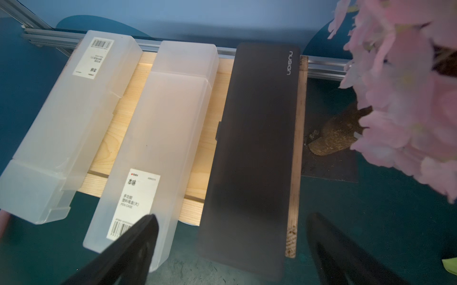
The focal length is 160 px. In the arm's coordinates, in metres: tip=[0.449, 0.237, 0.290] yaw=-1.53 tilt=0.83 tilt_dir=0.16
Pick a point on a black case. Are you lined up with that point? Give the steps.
Black case: at (235, 196)
Spot straight below the gripper: (235, 219)
Error right in the picture ~ 0.001 m
Error up in the picture ~ 0.018 m
Picture right, in the arm's axes = (cos(yaw), sin(yaw)) = (cos(-1.53), sin(-1.53)) = (0.041, -0.999)
Picture up, in the arm's axes = (-sin(yaw), cos(yaw)) = (0.999, 0.041)
Move = error right * picture right + error up * picture up = 0.001 * (0.041, -0.999) + 0.018 * (0.999, 0.041) = (0.018, 0.000) m
Goal = tip + move = (0.449, 0.237) + (0.018, 0.000) = (0.467, 0.237) m
Length of the move = sqrt(0.018**2 + 0.000**2) = 0.018 m
Lined up (within 0.02 m)? 0.018 < 0.02, so yes
